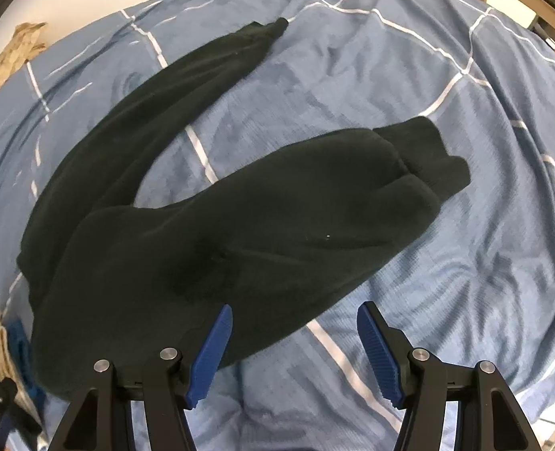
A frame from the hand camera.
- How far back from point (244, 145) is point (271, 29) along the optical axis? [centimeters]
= 4.2
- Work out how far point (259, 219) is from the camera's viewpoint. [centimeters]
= 18.1
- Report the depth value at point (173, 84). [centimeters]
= 26.8
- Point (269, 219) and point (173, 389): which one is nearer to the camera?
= point (173, 389)
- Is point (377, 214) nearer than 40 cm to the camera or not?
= yes
